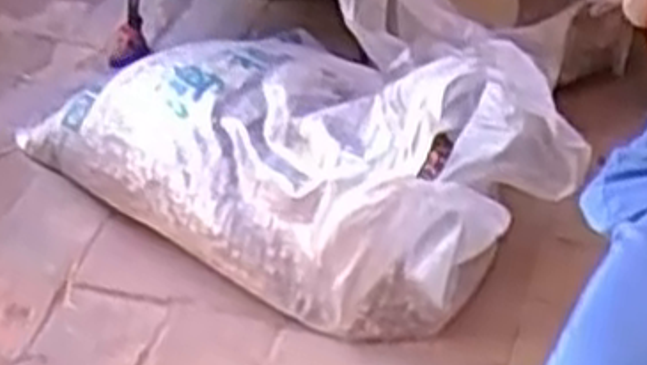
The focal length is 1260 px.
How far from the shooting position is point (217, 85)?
1.371m

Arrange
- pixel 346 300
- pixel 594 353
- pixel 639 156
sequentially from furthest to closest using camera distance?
pixel 346 300
pixel 639 156
pixel 594 353

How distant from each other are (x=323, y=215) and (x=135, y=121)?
249 mm

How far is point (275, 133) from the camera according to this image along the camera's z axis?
130.8 centimetres

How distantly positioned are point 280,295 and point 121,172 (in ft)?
0.732

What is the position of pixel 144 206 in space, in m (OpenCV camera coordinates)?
(-0.186, 0.025, 1.342)

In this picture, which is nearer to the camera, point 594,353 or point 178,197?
point 594,353

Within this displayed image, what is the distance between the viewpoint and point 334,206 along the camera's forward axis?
1.236 metres

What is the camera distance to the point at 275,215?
1267 mm

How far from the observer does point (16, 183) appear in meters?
1.457

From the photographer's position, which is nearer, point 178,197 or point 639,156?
point 639,156

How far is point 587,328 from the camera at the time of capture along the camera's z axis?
732 millimetres

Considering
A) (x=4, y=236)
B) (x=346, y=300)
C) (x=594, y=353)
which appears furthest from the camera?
(x=4, y=236)

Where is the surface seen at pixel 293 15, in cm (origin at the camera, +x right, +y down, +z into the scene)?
(-4.2, -23.2, 175.1)

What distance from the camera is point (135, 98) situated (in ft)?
4.506

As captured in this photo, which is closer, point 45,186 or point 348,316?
point 348,316

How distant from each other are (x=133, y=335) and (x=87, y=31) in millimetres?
562

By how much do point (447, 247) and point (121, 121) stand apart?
1.246ft

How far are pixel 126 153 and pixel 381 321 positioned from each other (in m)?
0.326

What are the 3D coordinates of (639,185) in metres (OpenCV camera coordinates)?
(0.216, 0.002, 0.848)

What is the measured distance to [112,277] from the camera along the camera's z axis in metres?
1.331

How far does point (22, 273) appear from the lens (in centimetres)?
132.4

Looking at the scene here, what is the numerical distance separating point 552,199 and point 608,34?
329mm
